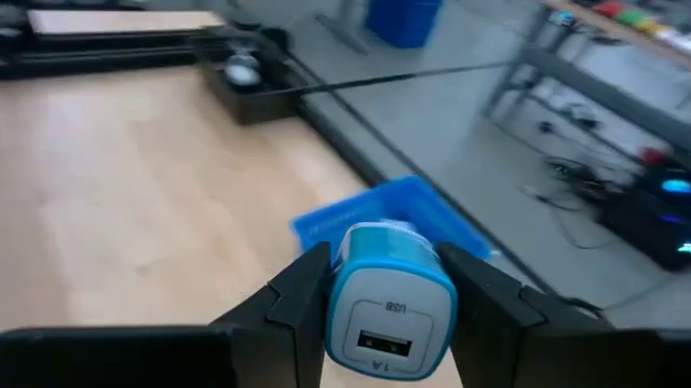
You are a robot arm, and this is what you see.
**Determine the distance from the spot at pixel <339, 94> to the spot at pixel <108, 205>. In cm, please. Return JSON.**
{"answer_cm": 205}

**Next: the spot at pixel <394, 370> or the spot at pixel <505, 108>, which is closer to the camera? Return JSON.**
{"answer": "spot at pixel <394, 370>"}

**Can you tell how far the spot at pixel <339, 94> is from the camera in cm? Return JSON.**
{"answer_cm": 225}

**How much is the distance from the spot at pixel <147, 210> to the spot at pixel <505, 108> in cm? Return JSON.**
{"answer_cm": 296}

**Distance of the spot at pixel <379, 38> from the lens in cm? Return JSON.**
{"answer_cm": 315}

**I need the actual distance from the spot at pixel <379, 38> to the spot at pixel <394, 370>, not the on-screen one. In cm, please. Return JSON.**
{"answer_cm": 341}

